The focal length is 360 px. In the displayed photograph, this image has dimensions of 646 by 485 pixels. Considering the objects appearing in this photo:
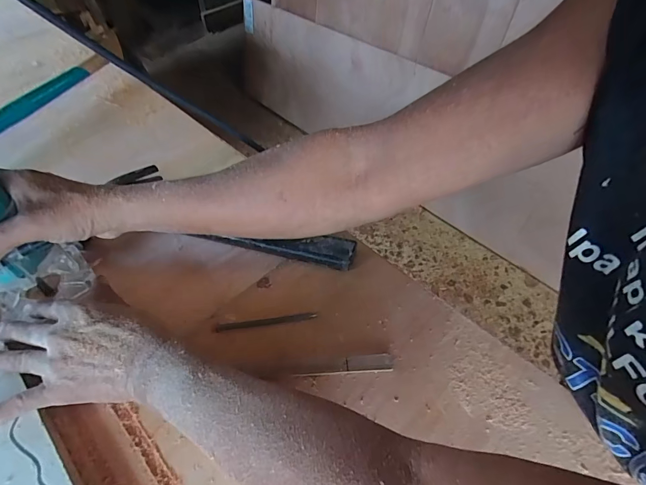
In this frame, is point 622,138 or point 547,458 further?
point 547,458

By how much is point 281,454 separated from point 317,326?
14.6 centimetres

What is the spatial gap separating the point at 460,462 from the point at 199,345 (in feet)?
0.783

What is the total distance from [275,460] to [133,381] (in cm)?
14.1

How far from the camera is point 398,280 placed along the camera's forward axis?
0.394 meters

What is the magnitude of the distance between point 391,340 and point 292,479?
17.0cm

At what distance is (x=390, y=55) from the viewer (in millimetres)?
1436

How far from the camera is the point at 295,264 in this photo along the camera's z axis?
15.96 inches

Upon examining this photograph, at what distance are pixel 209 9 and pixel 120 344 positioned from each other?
2610 mm

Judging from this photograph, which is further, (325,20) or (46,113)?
(325,20)

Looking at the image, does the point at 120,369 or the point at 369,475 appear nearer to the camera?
the point at 369,475

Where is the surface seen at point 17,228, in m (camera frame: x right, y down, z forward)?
(-0.240, -0.011, 0.283)

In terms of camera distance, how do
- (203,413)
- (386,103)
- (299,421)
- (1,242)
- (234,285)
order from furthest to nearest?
(386,103) > (234,285) > (1,242) > (203,413) > (299,421)

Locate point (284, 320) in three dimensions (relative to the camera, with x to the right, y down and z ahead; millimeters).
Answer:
(-38, 78, 359)

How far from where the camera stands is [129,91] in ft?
2.002

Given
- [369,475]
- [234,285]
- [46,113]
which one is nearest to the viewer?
[369,475]

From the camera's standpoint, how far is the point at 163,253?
41.0 centimetres

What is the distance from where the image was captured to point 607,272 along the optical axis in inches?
9.79

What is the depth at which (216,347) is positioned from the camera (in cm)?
33.9

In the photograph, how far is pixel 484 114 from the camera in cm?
23.7

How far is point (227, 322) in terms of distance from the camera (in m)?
0.356

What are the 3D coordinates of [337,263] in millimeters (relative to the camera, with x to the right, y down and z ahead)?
(15, 22, 385)

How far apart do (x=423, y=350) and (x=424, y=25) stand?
1447 mm
